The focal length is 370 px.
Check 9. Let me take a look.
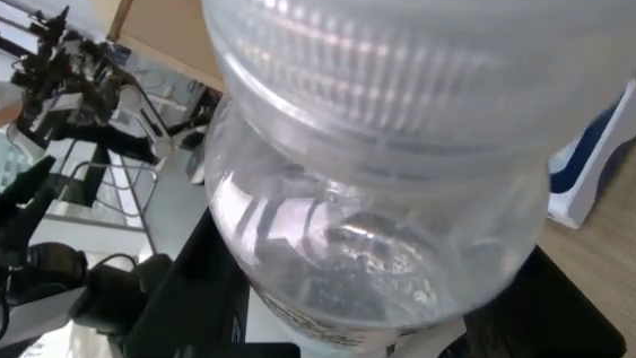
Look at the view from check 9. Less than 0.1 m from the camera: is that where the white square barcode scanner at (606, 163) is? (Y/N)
N
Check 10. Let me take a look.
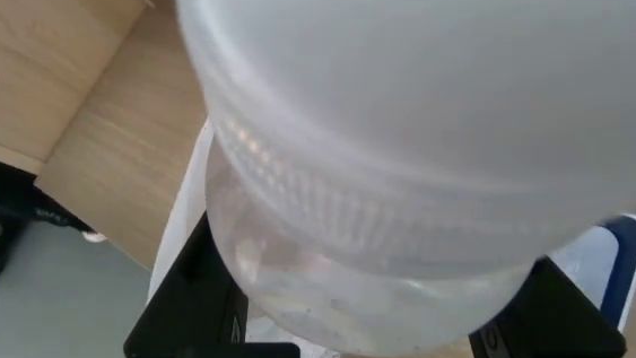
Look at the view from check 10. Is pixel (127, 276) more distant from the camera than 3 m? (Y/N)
N
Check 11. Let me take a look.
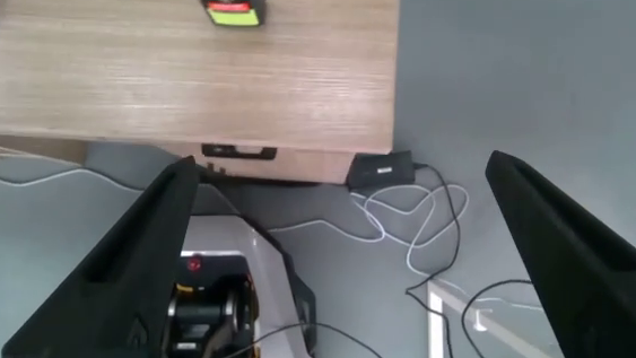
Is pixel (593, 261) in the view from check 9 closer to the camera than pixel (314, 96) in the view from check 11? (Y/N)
Y
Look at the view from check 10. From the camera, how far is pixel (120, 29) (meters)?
0.564
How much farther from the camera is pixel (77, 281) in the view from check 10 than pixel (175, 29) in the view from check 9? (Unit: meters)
0.574
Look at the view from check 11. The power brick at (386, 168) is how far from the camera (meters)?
1.099
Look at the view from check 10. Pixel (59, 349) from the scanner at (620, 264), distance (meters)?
1.533
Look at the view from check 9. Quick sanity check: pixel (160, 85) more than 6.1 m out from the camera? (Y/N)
N
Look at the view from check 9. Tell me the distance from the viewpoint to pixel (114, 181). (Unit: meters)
2.808
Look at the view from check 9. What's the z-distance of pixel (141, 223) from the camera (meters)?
2.622
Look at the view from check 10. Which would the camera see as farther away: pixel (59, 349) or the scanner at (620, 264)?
pixel (59, 349)
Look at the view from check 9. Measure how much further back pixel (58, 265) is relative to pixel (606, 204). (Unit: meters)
0.124
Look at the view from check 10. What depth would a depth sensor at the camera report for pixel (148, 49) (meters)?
0.580
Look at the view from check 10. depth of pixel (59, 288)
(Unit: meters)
1.273
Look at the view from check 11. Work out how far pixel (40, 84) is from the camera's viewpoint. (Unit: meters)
0.436
